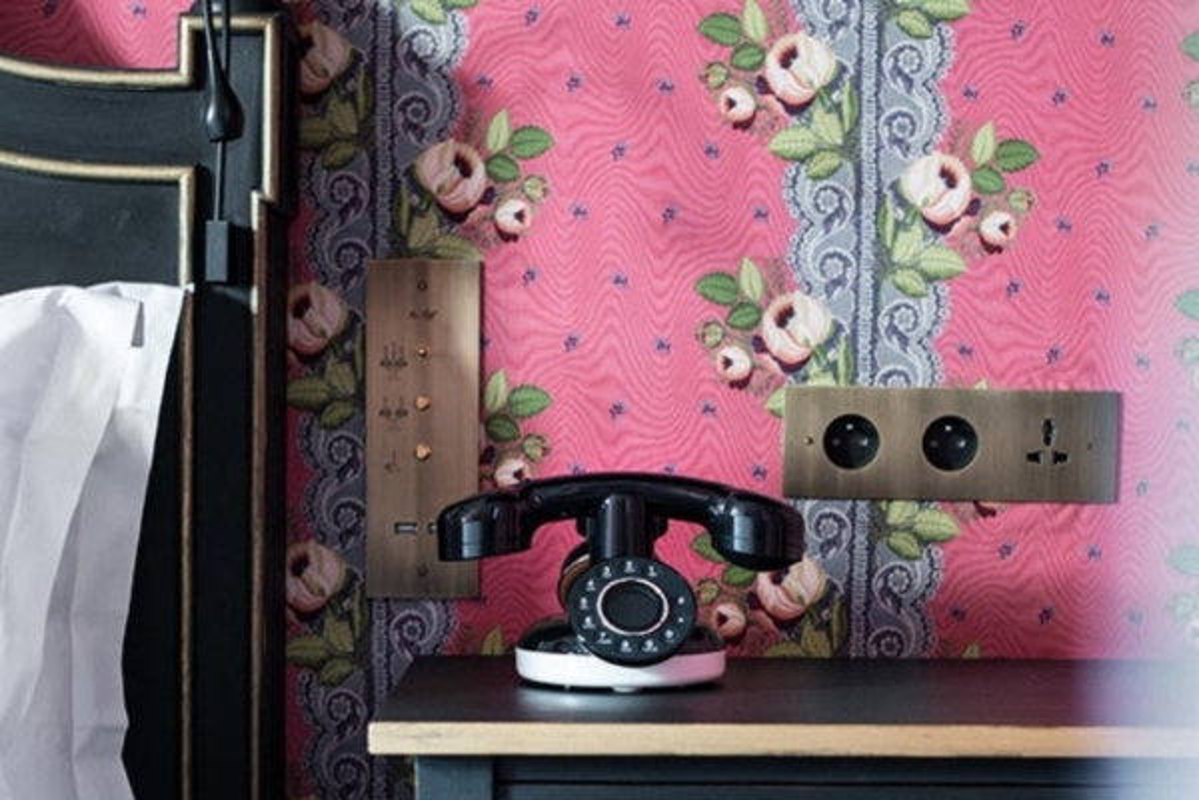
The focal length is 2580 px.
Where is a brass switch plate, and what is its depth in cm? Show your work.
Pixel: (418, 421)
Edge pixels: (414, 597), (426, 261)
Span in the image = sqrt((426 - 414)**2 + (597 - 261)**2) = 336 px
Physical span ~ 23.1 cm
Distance = focal length * physical span / span in the image = 2580 * 23.1 / 336 = 177.4 cm
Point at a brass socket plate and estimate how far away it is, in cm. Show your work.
Pixel: (996, 467)
Edge pixels: (784, 443), (1116, 447)
Span in the image = sqrt((1116 - 784)**2 + (447 - 443)**2) = 332 px
Physical span ~ 22.7 cm
Distance = focal length * physical span / span in the image = 2580 * 22.7 / 332 = 176.4 cm
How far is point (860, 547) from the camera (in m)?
1.774
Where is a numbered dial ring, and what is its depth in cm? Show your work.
Pixel: (632, 611)
Edge pixels: (568, 603), (694, 619)
Span in the image = sqrt((694 - 568)**2 + (619 - 603)**2) = 127 px
Physical span ~ 7.6 cm
Distance = focal length * physical span / span in the image = 2580 * 7.6 / 127 = 154.4 cm
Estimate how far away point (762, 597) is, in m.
1.775
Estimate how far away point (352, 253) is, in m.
1.775
